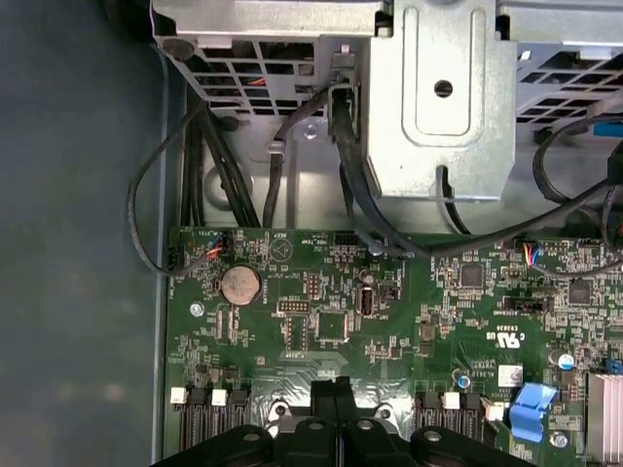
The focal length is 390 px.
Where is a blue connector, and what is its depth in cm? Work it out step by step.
Position in the image: (527, 413)
Edge pixels: (520, 439), (538, 383)
Span in pixels = √((538 − 520)² + (439 − 383)²) = 59 px
Actual span ≈ 3.1 cm
Distance from the camera = focal length × actual span ÷ span in pixels = 390 × 3.1 ÷ 59 = 20.5 cm
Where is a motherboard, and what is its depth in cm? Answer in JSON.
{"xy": [438, 340], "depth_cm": 20.5}
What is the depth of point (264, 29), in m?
0.128
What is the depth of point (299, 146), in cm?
22.1
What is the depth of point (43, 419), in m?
0.117
